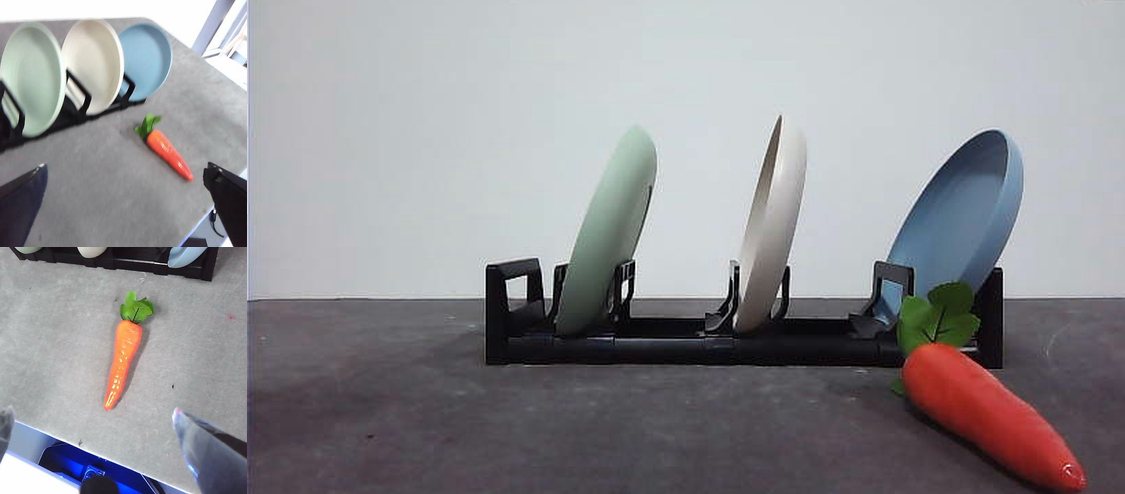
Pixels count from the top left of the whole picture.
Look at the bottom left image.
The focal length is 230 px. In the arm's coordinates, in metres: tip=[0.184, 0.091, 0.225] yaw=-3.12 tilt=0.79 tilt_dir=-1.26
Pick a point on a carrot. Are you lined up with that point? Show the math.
Carrot: at (124, 362)
Spot straight below the gripper: (136, 443)
Gap right in the image ≈ -0.009 m
Gap up in the image ≈ 0.115 m
Image right, in the arm's axes = (cos(yaw), sin(yaw)) = (cos(-3.12), sin(-3.12)) = (-1.000, -0.022)
Image up, in the arm's axes = (-sin(yaw), cos(yaw)) = (0.022, -1.000)
Move = gap right × image right + gap up × image up = -0.009 × (-1.000, -0.022) + 0.115 × (0.022, -1.000) = (0.012, -0.115) m
New position = tip + move = (0.184, 0.091) + (0.012, -0.115) = (0.196, -0.024) m
Length of the move = √(0.012² + (-0.115)²) = 0.116 m
Lined up (within 0.02 m)? 0.116 ≥ 0.02, so no
